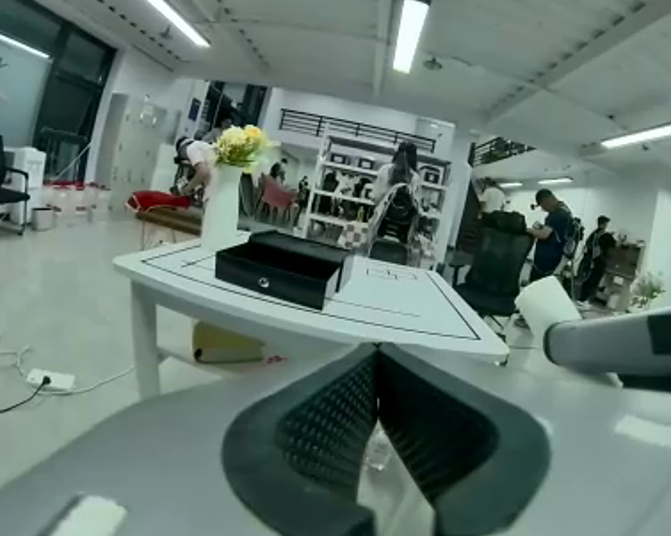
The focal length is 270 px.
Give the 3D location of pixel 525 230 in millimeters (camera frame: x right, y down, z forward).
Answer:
(1606, -268, 1911)

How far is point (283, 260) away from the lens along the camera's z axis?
64.9 centimetres

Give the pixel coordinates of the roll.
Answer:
[543,307]

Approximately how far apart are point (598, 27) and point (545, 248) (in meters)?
2.201

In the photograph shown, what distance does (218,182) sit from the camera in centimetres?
68.3

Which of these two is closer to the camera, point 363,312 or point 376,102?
point 363,312

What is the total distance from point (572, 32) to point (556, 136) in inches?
109.17

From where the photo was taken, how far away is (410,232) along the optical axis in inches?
79.38

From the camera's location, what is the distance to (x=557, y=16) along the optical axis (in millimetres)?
1120

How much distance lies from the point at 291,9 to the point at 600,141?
513.5 centimetres

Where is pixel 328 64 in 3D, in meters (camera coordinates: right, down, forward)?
(-0.203, -2.977, 3.293)

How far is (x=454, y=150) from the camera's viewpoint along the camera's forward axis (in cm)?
375.3

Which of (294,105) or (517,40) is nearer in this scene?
(517,40)

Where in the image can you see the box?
(285, 268)

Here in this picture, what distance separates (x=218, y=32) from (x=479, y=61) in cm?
348.2

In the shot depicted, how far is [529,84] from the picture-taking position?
1995 mm

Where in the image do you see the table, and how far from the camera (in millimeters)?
(413, 307), 605 millimeters

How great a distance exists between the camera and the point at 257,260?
2.175 feet

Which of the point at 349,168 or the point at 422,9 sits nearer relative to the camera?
the point at 422,9

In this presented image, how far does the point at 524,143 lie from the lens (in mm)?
3496
